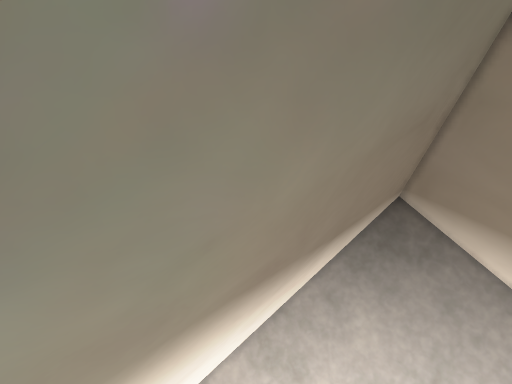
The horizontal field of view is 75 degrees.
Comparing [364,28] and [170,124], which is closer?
[170,124]

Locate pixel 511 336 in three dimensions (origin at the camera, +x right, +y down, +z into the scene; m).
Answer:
(1.235, 0.699, 1.616)

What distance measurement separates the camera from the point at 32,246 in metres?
0.305

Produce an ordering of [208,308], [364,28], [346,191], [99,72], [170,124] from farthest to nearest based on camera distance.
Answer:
[346,191] > [208,308] > [364,28] > [170,124] > [99,72]

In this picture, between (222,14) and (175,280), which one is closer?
(222,14)

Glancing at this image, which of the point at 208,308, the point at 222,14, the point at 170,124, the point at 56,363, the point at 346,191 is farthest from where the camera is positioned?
the point at 346,191

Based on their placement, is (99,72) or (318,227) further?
(318,227)

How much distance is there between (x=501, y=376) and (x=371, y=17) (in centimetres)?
186.4

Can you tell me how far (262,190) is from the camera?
56.8 centimetres

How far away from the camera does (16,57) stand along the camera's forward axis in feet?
0.639

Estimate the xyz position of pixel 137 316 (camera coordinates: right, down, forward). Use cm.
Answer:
(-20.7, 21.7, 58.3)

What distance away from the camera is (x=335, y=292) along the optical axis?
71.69 inches

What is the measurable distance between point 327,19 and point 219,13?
0.152 m

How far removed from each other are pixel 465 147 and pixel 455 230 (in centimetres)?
63.2

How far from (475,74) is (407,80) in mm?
542

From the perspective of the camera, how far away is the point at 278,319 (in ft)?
5.954

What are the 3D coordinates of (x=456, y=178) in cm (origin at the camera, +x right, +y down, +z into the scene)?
(86.9, -5.9, 144.9)

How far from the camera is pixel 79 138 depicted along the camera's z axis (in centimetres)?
26.0

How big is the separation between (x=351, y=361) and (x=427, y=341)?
0.389 m

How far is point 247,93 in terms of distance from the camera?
14.20 inches

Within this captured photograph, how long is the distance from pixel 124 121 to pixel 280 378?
1764 millimetres

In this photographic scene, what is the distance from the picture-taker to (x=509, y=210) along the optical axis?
132.6 centimetres

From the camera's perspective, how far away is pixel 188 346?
1.007 metres
